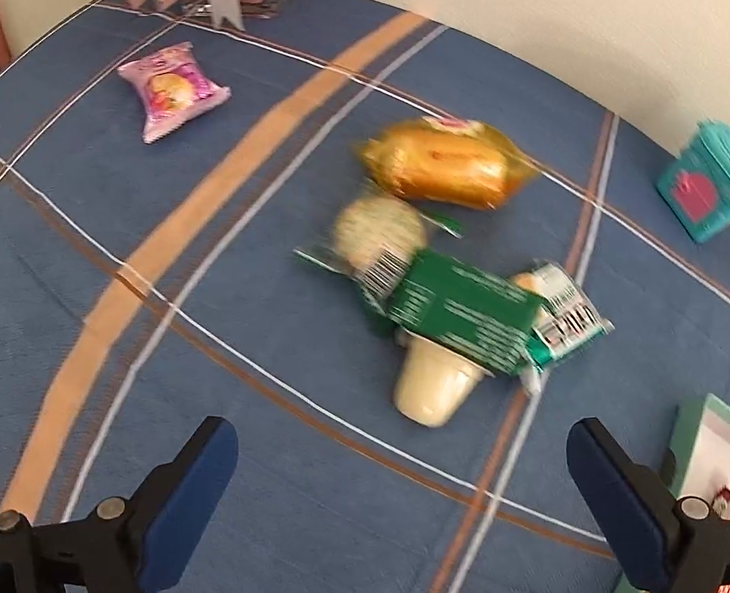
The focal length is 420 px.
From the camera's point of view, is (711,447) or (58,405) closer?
(58,405)

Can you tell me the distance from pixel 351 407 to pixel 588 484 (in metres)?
0.134

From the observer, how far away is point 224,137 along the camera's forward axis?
26.3 cm

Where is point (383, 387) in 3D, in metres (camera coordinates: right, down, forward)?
(0.009, 0.047, 0.208)

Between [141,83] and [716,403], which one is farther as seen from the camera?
[141,83]

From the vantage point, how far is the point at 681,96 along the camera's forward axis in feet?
0.924

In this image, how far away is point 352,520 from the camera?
0.179 metres

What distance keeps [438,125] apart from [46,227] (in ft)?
0.879

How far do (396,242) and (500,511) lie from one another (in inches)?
6.07

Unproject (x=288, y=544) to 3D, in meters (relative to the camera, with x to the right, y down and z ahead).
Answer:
(-0.039, 0.118, 0.171)

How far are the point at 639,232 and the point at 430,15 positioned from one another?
0.989ft

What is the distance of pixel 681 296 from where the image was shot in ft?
0.826

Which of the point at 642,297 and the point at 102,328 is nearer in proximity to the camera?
the point at 102,328

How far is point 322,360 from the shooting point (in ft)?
0.690

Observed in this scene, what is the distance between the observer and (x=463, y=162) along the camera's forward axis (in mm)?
222

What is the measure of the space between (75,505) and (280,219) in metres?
0.205

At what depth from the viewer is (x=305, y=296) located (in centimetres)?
22.3

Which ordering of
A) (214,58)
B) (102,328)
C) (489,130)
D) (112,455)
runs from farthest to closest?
(214,58) > (489,130) > (102,328) > (112,455)

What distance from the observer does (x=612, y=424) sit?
0.209 meters

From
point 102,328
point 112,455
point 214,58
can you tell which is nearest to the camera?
point 112,455

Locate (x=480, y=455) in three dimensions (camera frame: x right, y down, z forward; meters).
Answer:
(0.059, 0.083, 0.198)

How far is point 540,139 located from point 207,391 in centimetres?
29.9

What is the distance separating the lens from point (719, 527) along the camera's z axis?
0.048m
